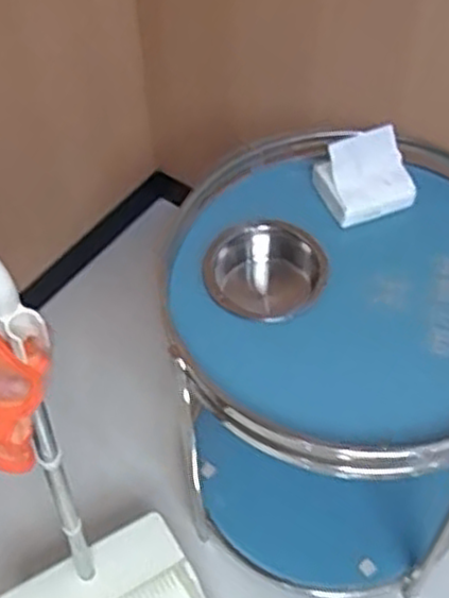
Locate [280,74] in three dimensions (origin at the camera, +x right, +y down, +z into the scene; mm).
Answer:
(98, -391, 1346)

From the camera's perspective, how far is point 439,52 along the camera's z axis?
3.432ft

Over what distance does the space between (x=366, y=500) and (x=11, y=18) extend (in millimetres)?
911

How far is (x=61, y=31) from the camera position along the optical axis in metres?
1.21

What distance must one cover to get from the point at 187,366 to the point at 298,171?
0.32 metres

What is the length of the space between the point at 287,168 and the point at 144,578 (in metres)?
0.59

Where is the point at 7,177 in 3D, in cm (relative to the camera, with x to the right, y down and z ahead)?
(-36.3, -20.3, 129.0)

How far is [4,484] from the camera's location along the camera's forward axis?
1.27 m

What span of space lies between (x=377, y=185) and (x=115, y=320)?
68.0 cm

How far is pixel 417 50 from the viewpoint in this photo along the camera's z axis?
1099 mm

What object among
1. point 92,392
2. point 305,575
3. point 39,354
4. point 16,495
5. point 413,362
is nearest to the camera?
point 39,354

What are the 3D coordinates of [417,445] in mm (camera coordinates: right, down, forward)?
(185, 140, 756)

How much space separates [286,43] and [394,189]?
1.536 ft

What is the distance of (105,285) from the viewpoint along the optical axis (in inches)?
58.97

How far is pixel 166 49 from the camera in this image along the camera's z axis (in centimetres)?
139.1

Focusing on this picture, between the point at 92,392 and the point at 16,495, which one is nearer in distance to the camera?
the point at 16,495

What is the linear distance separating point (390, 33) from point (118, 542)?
2.729 feet

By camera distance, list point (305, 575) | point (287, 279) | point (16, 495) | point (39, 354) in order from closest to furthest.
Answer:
point (39, 354) < point (287, 279) < point (305, 575) < point (16, 495)

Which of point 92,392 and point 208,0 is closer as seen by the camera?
point 208,0

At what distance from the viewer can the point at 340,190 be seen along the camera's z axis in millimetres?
949

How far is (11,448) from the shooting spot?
0.58 metres

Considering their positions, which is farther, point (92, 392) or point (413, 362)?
point (92, 392)

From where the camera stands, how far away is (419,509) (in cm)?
121.1
